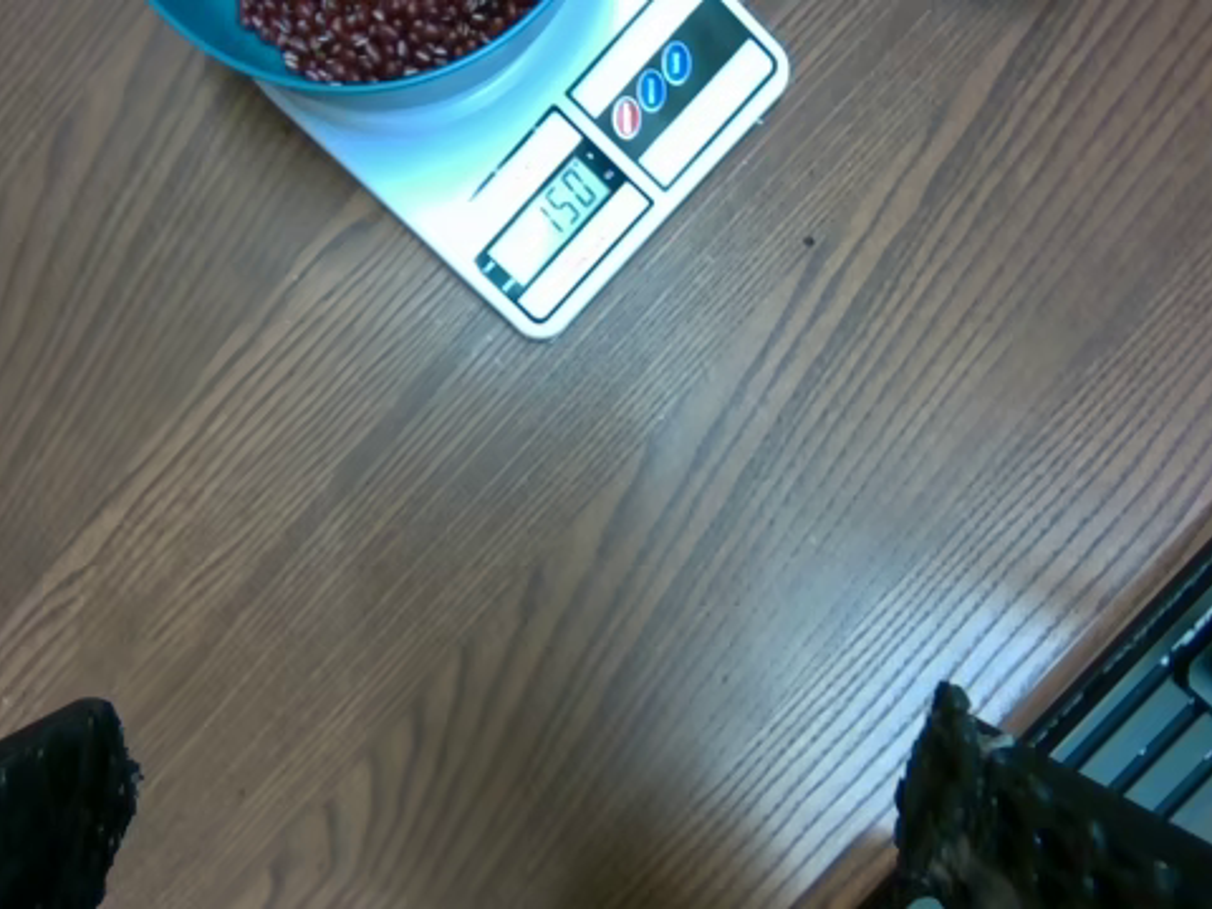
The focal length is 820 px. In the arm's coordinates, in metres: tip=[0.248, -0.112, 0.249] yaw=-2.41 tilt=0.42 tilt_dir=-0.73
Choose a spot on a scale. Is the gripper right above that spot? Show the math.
Scale: at (536, 167)
Spot straight below the gripper: (559, 514)
Error right in the picture ≈ -0.010 m
Error up in the picture ≈ 0.142 m
Picture right, in the arm's axes = (cos(yaw), sin(yaw)) = (cos(-2.41), sin(-2.41)) = (-0.744, -0.668)
Picture up, in the arm's axes = (-sin(yaw), cos(yaw)) = (0.668, -0.744)
Move = error right * picture right + error up * picture up = -0.010 * (-0.744, -0.668) + 0.142 * (0.668, -0.744) = (0.102, -0.099) m
Target = tip + move = (0.248, -0.112) + (0.102, -0.099) = (0.350, -0.211) m
Distance to move = sqrt(0.102^2 + (-0.099)^2) = 0.142 m
Lined up (within 0.02 m)? 0.142 >= 0.02, so no
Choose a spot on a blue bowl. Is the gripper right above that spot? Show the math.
Blue bowl: at (228, 51)
Spot straight below the gripper: (559, 514)
Error right in the picture ≈ -0.107 m
Error up in the picture ≈ 0.159 m
Picture right, in the arm's axes = (cos(yaw), sin(yaw)) = (cos(-2.41), sin(-2.41)) = (-0.744, -0.668)
Picture up, in the arm's axes = (-sin(yaw), cos(yaw)) = (0.668, -0.744)
Move = error right * picture right + error up * picture up = -0.107 * (-0.744, -0.668) + 0.159 * (0.668, -0.744) = (0.186, -0.047) m
Target = tip + move = (0.248, -0.112) + (0.186, -0.047) = (0.434, -0.159) m
Distance to move = sqrt(0.186^2 + (-0.047)^2) = 0.192 m
Lined up (within 0.02 m)? 0.192 >= 0.02, so no
